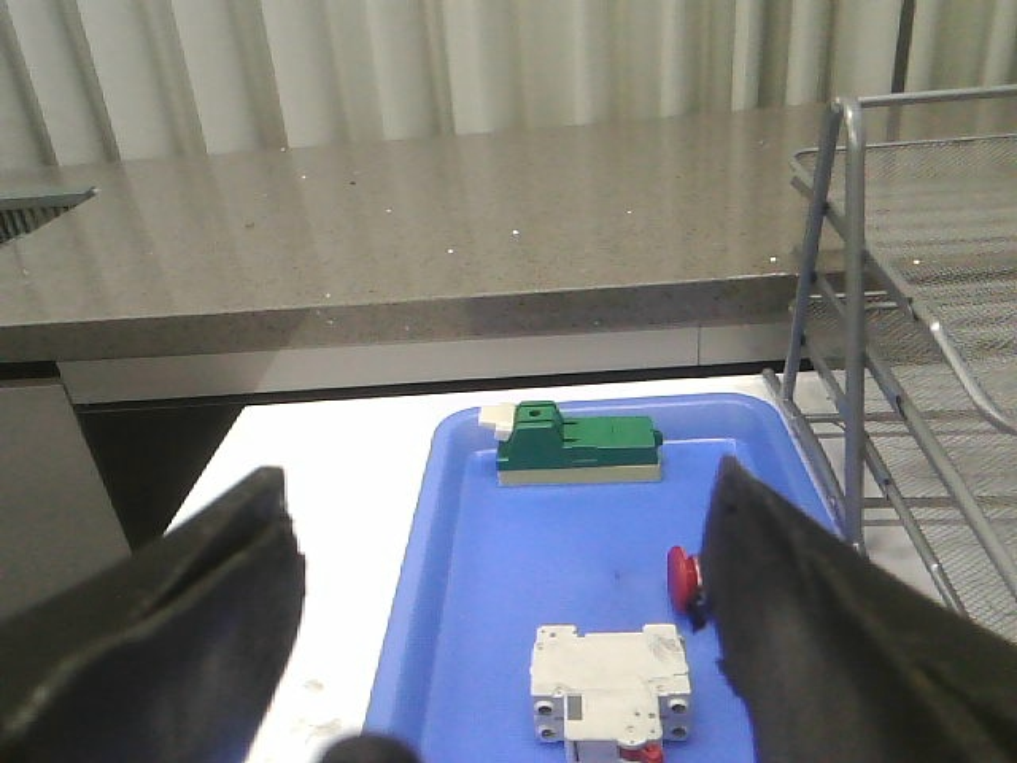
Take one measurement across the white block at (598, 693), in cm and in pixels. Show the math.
Physical span: about 7.6 cm
Opposite edges: (531, 694), (692, 692)
Span in the image = sqrt((692 - 531)^2 + (694 - 692)^2) = 161 px
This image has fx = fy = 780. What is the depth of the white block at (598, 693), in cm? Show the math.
Distance from the camera = focal length * physical span / span in the image = 780 * 7.6 / 161 = 36.8 cm
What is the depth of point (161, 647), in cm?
7.4
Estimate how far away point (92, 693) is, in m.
0.065
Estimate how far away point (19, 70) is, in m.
1.249
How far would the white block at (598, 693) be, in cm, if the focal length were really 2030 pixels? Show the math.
Distance from the camera = focal length * physical span / span in the image = 2030 * 7.6 / 161 = 95.8 cm
